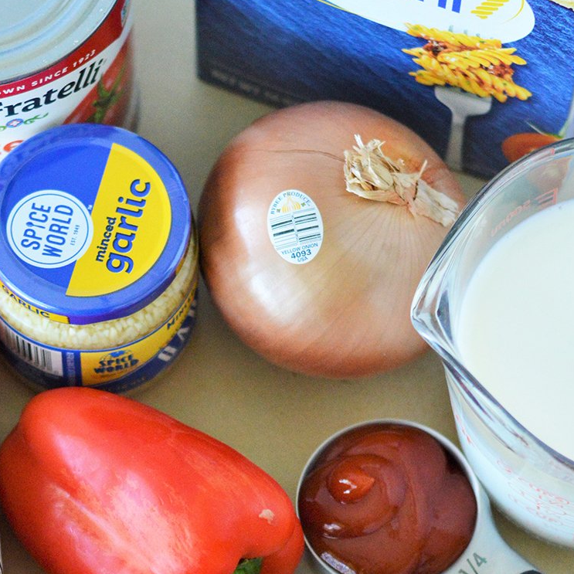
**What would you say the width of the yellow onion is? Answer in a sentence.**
It measures about 9 centimeters.

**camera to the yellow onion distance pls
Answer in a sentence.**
Its depth is about 72 centimeters.

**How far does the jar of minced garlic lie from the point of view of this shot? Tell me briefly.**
About 72 centimeters from the camera.

